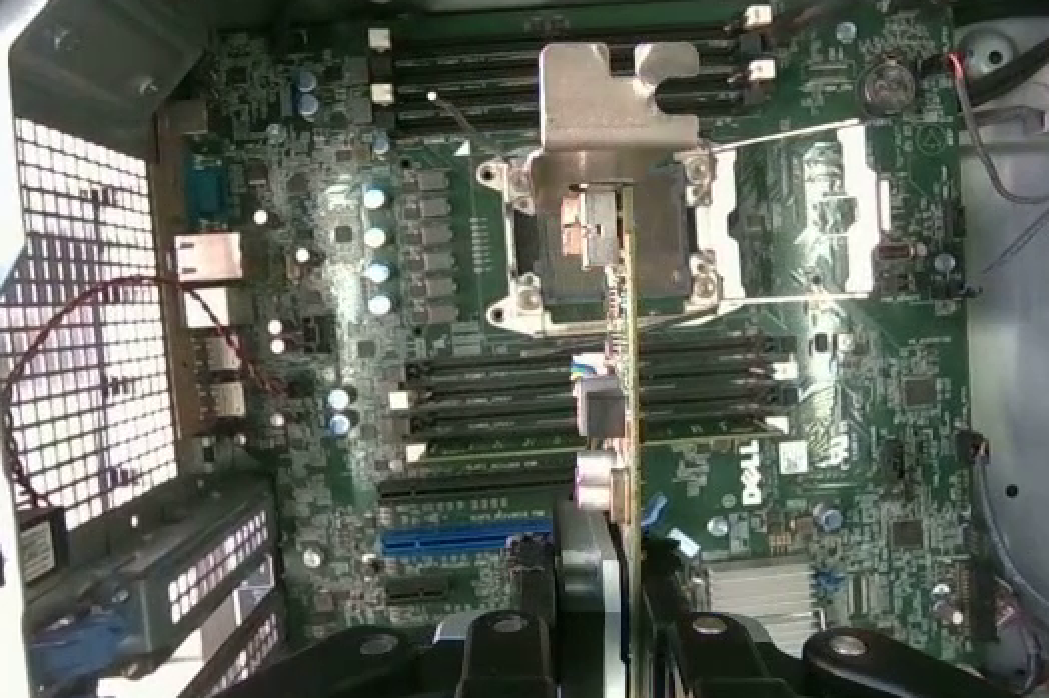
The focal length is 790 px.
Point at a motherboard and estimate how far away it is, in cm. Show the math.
Pixel: (413, 309)
Opposite edges: (190, 357), (964, 324)
Span in pixels = sqrt((964 - 190)^2 + (357 - 324)^2) = 775 px
Real span: about 30.6 cm
Depth = focal length * real span / span in pixels = 790 * 30.6 / 775 = 31.2 cm
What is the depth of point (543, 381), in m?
0.313
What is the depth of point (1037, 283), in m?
0.336
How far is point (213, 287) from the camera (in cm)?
28.6
